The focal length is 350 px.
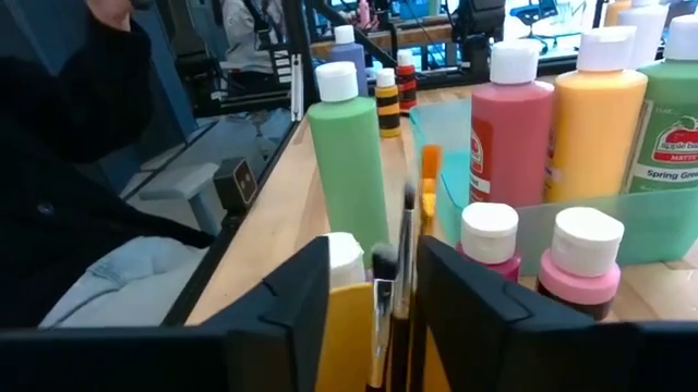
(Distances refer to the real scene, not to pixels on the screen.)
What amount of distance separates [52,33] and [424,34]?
1995 mm

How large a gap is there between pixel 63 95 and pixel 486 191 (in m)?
0.609

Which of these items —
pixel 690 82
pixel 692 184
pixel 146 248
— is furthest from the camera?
pixel 146 248

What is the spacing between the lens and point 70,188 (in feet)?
1.743

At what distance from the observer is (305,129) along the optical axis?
650mm

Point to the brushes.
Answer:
(400, 284)

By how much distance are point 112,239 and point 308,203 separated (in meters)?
0.383

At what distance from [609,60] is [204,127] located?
3801mm

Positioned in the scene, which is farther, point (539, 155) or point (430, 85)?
point (430, 85)

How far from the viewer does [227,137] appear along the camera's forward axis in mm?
3251

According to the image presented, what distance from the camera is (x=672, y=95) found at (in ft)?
0.687

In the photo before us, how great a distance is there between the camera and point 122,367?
34 mm

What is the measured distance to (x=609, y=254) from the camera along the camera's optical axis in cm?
15.7

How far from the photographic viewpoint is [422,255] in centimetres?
10.0

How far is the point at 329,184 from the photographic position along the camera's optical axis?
27.0 centimetres

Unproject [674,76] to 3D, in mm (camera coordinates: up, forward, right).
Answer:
(68, 206, 193)

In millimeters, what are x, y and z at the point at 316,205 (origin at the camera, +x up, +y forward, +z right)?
(-14, 407, -34)

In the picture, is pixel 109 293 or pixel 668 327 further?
pixel 109 293
